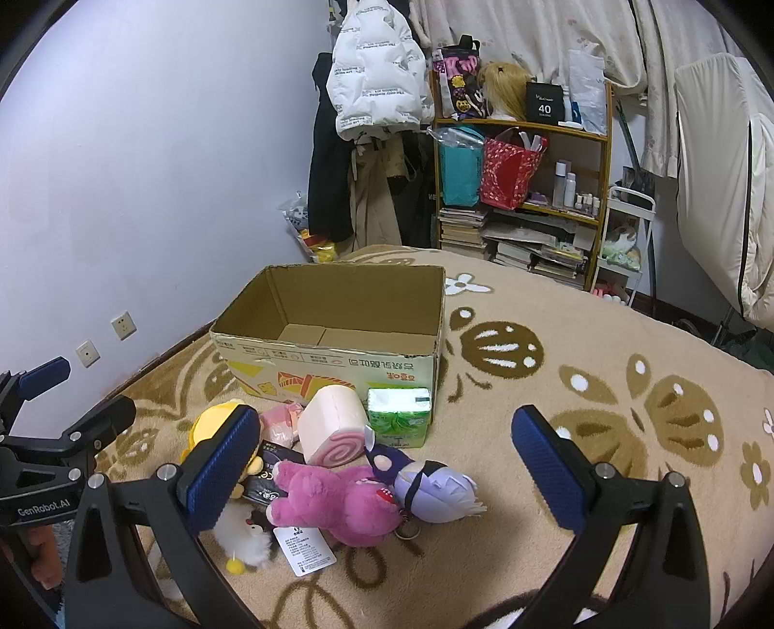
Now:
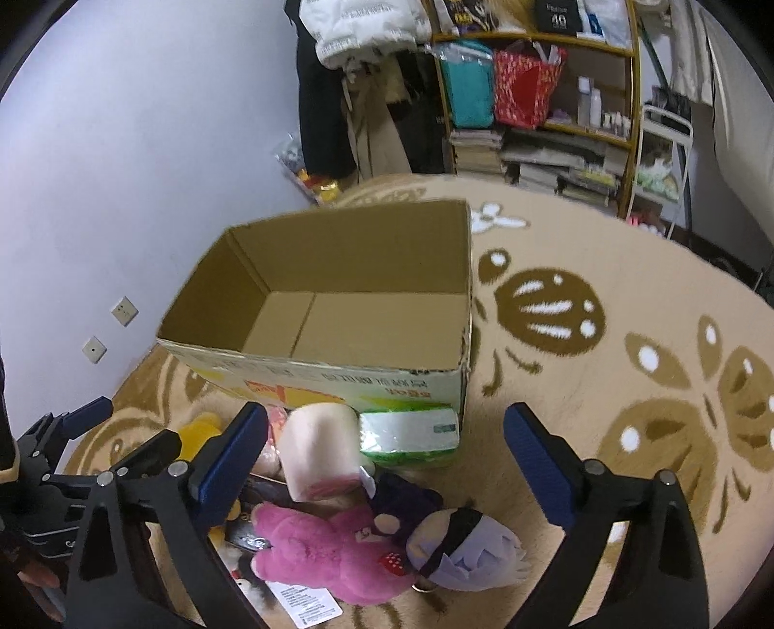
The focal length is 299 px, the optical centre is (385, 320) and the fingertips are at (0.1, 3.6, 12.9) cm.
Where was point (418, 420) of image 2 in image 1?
[406, 393]
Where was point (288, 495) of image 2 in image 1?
[302, 459]
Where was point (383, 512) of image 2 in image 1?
[380, 454]
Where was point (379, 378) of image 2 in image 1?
[385, 361]
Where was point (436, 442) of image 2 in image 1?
[417, 406]
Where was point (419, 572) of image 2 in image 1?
[404, 502]
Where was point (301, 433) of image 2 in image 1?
[322, 403]
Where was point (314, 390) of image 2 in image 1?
[335, 378]
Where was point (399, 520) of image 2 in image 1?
[391, 461]
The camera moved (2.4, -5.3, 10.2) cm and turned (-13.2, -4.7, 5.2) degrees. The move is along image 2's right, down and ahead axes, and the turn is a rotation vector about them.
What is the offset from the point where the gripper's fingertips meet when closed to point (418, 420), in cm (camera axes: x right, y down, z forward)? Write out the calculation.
In image 1: (406, 393)
Lens distortion: small
Without the rotation = (406, 393) rotated by (13.2, 4.7, -5.2) degrees = (433, 320)
Parallax in y = 320 − 420 = -100 px
Pixels from centre = 320 − 320 = 0 px
Depth = (focal length × move down − pixels from centre × move ahead) ÷ parallax = (299 × (-5.3) − 0 × 10.2) ÷ (-100) = (-1584.7 − 0) ÷ (-100) = -1584.7 ÷ (-100) = 15.8 cm
Right of the camera ≈ 1.8 cm
Down from the camera ≈ 5.5 cm
From the fingertips = (right, down, depth) − fingertips = (1.8, 5.5, 15.8) − (0.1, 3.6, 12.9) = (1.7, 1.9, 2.9) cm
Is that point where the fingertips would close? no
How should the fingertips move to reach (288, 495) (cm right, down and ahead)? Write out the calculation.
In image 1: (302, 459)
Lens distortion: too large to triangulate
Depth ≈ 18.8 cm
Right of the camera ≈ -7.4 cm
Down from the camera ≈ 13.1 cm
From the fingertips = (right, down, depth) − fingertips = (-7.4, 13.1, 18.8) − (0.1, 3.6, 12.9) = (-7.5, 9.5, 5.9) cm
Is that point where the fingertips would close? no
